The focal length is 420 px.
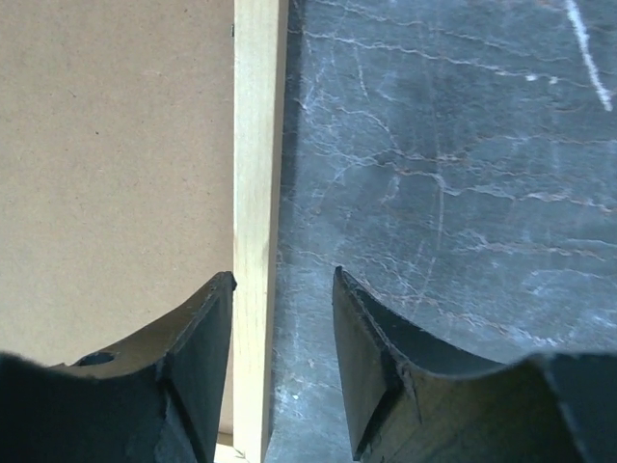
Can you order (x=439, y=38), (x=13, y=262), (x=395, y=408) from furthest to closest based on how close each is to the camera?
(x=13, y=262)
(x=439, y=38)
(x=395, y=408)

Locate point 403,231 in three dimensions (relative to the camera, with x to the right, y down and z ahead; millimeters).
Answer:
(38, 0, 173)

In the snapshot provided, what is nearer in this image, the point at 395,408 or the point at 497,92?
the point at 395,408

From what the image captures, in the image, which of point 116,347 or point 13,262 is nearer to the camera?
point 116,347

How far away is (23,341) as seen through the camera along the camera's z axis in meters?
0.227

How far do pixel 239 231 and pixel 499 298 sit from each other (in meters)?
0.112

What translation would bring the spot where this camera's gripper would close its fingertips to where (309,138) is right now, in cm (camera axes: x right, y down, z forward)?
(1.0, -5.4, 1.5)

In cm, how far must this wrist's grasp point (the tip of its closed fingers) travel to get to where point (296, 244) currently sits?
3.5

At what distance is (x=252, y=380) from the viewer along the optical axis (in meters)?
0.203

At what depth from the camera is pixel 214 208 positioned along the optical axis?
17.9cm

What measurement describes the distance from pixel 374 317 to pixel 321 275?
3.48 inches

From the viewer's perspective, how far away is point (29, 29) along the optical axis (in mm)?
158

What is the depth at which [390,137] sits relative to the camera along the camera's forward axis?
0.159m

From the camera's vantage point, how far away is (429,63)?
0.485 ft

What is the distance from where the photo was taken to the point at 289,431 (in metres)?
0.225

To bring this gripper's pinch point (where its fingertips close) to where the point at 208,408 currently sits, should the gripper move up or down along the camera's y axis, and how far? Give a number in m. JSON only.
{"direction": "down", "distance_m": 0.024}

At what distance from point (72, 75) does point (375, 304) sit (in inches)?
5.89

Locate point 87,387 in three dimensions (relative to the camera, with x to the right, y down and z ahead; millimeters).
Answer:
(-23, 16, 42)

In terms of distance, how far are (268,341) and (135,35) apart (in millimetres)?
143

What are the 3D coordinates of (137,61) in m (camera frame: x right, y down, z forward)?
(-0.067, -0.066, 0.158)

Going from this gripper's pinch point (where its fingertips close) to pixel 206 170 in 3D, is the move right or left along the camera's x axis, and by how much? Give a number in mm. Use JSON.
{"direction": "left", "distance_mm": 33}

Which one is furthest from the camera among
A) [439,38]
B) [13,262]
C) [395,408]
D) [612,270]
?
[13,262]

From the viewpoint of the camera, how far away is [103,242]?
192 millimetres

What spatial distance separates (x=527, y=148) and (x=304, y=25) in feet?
0.300

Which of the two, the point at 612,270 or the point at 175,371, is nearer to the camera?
the point at 175,371

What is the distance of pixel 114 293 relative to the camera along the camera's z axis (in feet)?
0.670

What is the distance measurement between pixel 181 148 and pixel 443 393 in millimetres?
150
